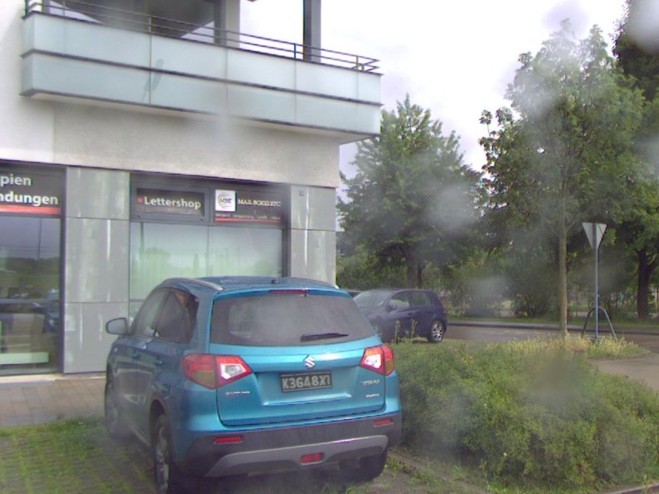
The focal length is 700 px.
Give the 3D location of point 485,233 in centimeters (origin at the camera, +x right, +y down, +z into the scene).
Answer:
(720, -61, 3187)

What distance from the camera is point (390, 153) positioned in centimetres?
3265

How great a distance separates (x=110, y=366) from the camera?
11.2 meters

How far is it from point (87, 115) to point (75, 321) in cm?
305

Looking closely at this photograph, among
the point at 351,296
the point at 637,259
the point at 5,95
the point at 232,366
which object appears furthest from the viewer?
the point at 637,259

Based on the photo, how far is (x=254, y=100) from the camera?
12029 mm

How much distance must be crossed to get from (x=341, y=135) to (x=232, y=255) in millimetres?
3091

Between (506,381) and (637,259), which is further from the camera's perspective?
(637,259)

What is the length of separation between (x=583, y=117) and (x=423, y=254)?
27846 mm

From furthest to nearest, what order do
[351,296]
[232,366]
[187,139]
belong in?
[187,139], [351,296], [232,366]

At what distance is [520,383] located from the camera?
5834 millimetres

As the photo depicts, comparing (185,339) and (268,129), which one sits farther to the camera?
(268,129)

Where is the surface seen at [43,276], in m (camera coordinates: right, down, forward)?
(-4.27, 0.44, 10.92)

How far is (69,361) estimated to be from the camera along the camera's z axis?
1089 cm

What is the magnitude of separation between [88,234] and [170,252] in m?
1.49

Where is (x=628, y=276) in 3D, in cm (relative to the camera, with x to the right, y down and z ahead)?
(1845, 175, 4202)

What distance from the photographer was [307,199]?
41.9ft

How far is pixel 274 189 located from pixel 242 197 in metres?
0.61

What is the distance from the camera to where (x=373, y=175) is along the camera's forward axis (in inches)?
1389

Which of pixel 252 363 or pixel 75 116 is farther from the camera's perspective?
pixel 75 116

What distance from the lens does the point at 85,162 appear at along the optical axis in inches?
438

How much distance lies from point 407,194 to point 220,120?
21.5m

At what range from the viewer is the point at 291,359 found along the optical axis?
4.82 metres
